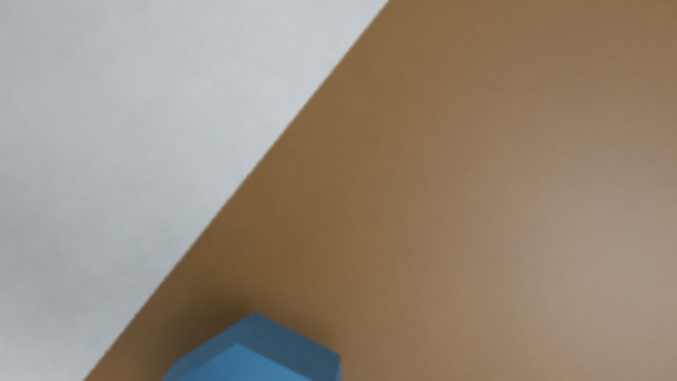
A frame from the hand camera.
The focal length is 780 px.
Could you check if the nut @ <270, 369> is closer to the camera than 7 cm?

no

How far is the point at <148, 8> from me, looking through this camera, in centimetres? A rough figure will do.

14 cm

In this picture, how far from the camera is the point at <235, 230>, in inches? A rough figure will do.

6 in

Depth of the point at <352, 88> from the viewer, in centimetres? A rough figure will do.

14 cm

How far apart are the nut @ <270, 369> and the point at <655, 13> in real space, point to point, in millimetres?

94 mm

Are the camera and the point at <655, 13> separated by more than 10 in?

no

